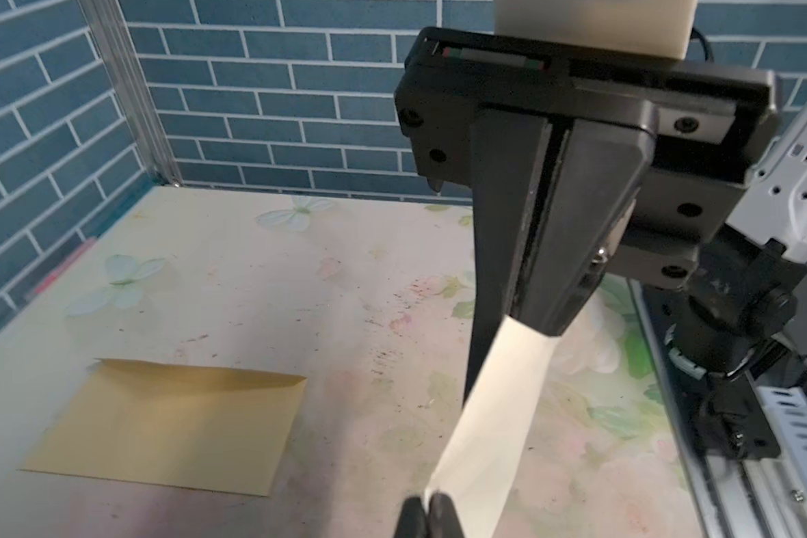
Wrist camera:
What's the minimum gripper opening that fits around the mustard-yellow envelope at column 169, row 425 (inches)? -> 4.5 inches
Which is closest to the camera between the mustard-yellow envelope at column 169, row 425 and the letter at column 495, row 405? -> the letter
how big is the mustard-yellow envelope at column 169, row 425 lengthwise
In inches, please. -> 8.8 inches
